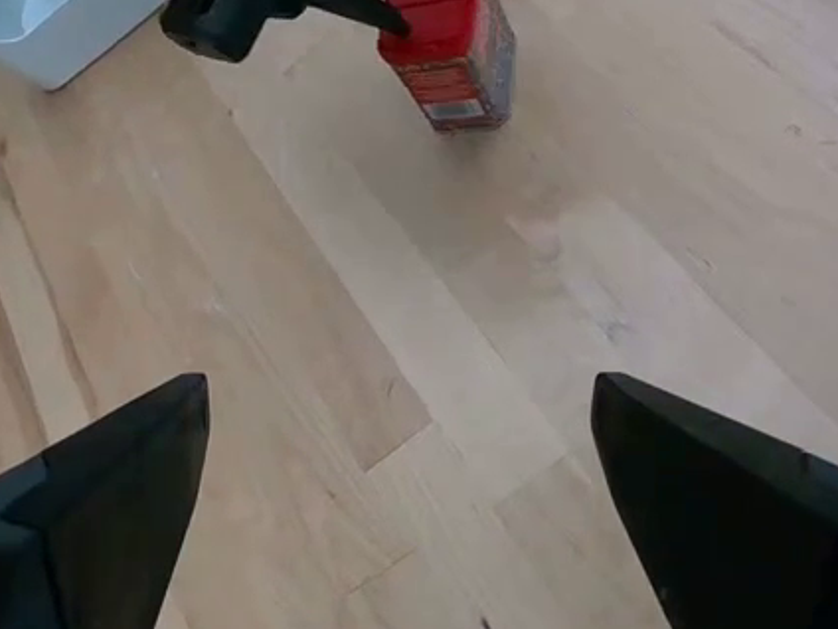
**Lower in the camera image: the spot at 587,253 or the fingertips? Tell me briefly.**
In the camera image, the fingertips appear lower than the spot at 587,253.

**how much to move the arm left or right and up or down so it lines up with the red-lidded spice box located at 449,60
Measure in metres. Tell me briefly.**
0.040m right and 0.050m up in the tool frame.

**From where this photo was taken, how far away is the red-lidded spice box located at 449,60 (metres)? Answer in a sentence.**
The camera is 0.293m from the red-lidded spice box located at 449,60.

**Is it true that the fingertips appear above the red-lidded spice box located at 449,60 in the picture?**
No.

